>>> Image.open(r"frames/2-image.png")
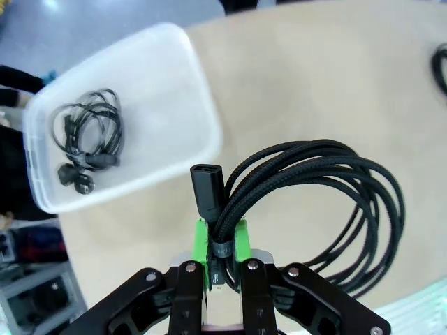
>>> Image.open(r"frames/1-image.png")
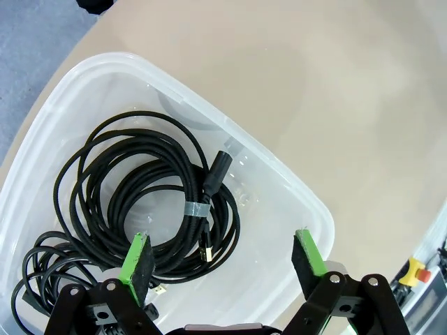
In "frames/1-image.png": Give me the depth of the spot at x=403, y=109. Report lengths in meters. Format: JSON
{"value_m": 0.293}
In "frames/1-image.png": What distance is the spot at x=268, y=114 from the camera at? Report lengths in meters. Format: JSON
{"value_m": 0.257}
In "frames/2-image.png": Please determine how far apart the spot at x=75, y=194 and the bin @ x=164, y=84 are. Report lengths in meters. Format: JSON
{"value_m": 0.263}
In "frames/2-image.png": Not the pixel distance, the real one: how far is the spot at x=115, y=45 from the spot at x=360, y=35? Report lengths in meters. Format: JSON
{"value_m": 0.432}
